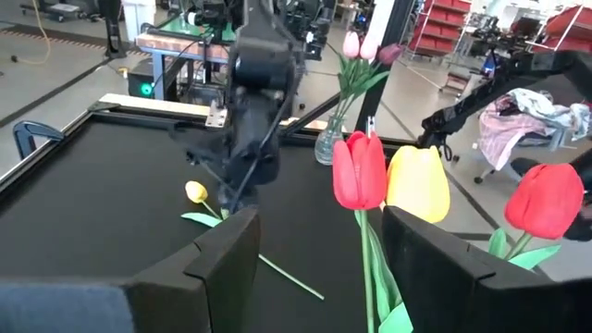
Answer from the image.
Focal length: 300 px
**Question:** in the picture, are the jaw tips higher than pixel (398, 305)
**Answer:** Yes.

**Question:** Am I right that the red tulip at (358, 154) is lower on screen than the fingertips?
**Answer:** No.

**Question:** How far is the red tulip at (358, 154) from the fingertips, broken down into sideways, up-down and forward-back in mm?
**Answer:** About 24mm to the right, 6mm up and 66mm forward.

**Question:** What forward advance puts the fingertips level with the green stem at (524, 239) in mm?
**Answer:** Roughly 64mm ahead of the tips.

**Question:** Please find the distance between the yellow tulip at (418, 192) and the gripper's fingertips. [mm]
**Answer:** About 79mm.

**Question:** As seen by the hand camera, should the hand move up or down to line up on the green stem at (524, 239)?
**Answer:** I'd say down.

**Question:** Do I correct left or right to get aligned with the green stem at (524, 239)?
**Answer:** Confirmed: right.

